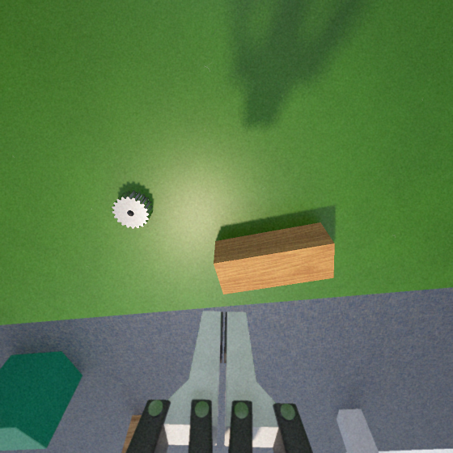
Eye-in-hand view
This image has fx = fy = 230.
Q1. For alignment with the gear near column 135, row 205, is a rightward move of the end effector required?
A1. no

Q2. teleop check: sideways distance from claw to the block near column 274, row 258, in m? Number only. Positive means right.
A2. 0.044

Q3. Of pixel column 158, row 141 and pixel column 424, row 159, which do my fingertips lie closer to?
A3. pixel column 158, row 141

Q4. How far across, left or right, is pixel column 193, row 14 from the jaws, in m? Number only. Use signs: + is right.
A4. -0.022

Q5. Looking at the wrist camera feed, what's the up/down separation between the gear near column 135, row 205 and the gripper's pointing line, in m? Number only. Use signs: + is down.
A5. -0.014

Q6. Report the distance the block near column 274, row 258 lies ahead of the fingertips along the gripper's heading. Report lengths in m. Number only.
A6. 0.094

